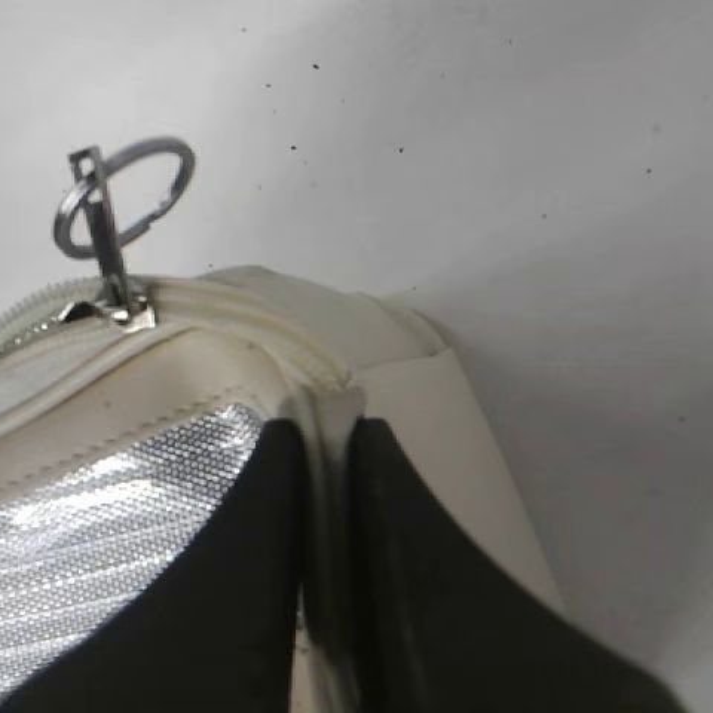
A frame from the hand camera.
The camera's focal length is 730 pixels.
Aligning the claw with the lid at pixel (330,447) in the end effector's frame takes 0 millimetres to the right and 12 millimetres up.
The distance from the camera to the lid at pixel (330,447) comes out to 109 millimetres.
